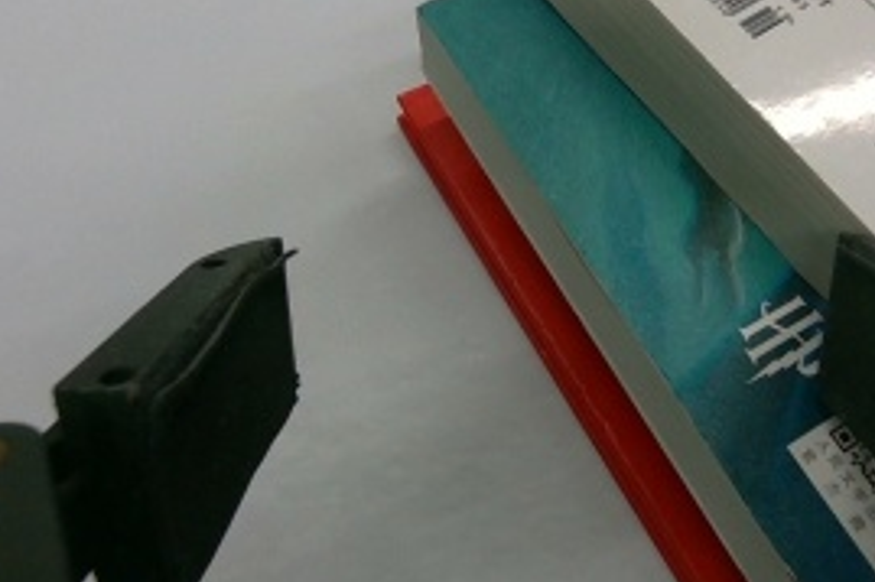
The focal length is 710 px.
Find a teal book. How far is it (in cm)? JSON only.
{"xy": [697, 307], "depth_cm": 10.7}
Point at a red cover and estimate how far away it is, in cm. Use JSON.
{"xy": [707, 573], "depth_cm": 12.1}
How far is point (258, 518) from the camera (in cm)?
13.4
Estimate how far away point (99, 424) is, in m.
0.06
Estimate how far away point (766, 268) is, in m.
0.11
